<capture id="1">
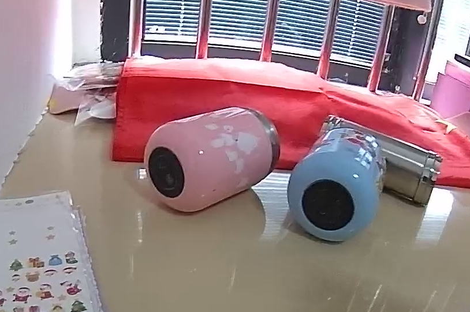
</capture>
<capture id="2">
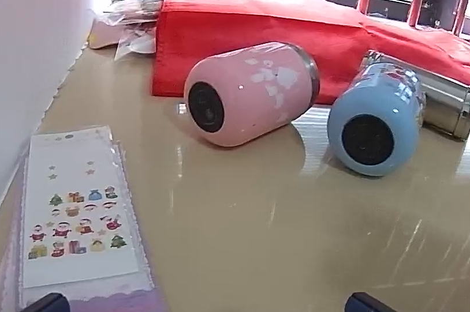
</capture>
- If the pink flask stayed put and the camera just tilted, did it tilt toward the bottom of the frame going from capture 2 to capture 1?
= no
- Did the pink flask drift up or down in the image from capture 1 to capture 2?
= up
